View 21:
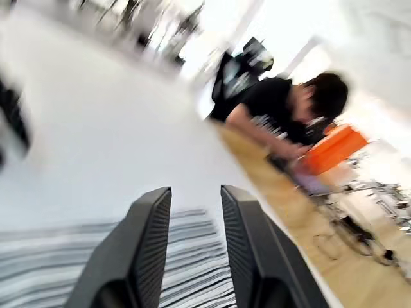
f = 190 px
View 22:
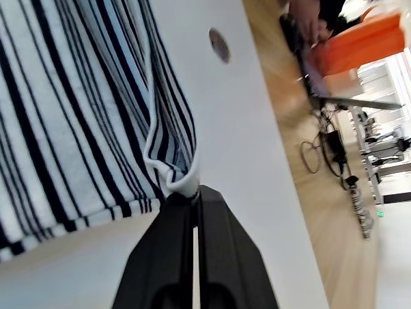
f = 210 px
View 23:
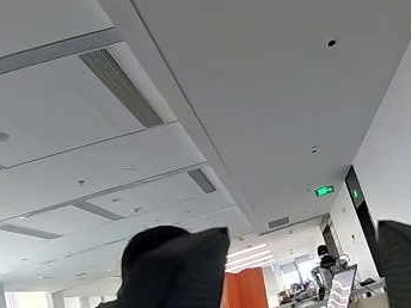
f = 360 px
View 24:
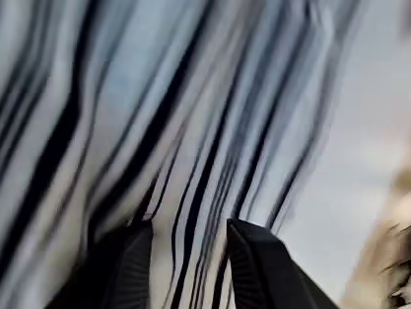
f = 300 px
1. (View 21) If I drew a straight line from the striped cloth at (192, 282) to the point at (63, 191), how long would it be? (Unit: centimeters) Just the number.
22.7
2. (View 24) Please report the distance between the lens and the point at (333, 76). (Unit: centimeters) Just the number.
15.2
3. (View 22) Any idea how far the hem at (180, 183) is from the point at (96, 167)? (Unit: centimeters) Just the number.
7.0
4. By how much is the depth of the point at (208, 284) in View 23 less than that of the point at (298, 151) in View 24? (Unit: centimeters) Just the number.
5.7
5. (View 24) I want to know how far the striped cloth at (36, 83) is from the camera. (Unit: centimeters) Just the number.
7.0
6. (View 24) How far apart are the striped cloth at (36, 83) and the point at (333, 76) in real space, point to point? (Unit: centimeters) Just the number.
13.1
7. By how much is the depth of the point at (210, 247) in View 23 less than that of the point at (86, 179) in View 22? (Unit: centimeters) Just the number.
3.5
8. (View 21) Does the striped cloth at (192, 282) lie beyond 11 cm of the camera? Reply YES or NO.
YES.
